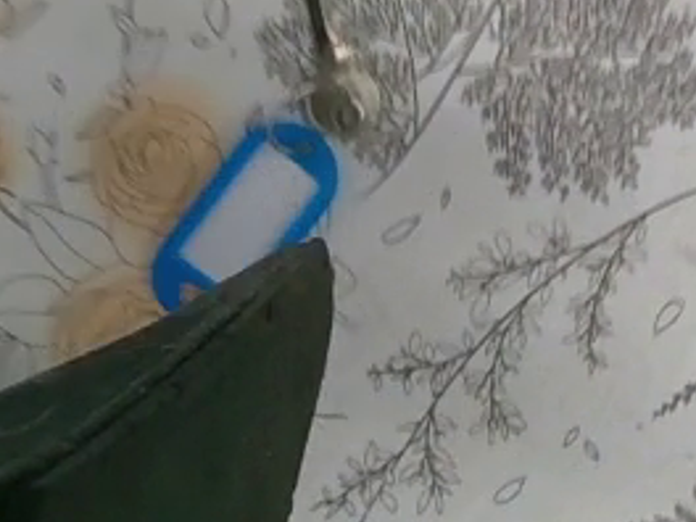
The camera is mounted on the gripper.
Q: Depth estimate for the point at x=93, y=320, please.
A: 25.1 centimeters.
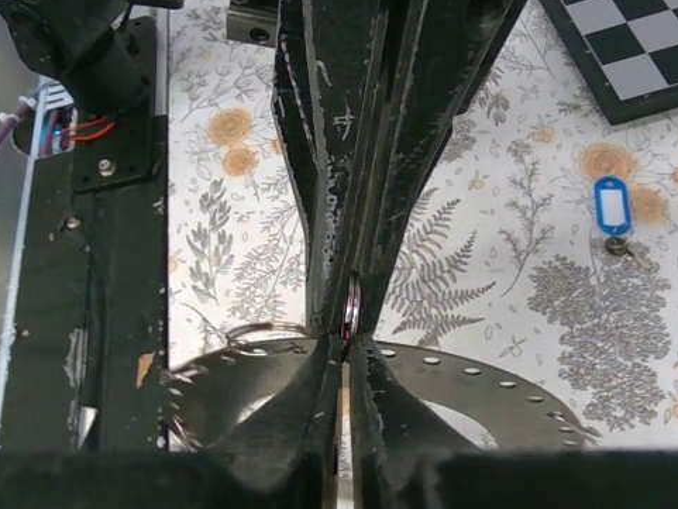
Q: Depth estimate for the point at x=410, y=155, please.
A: 13.5 centimeters.
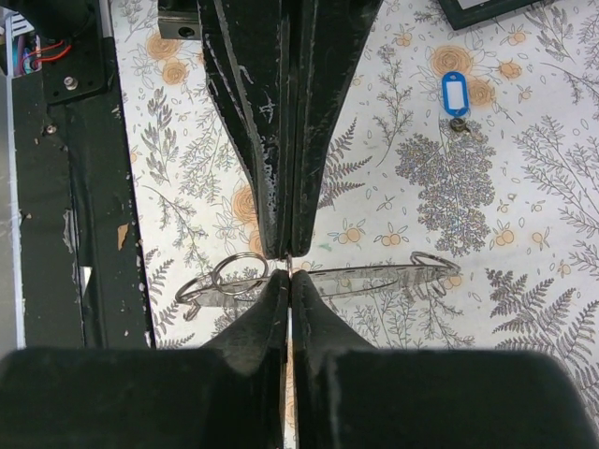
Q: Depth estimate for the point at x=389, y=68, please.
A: 40.4 centimeters.
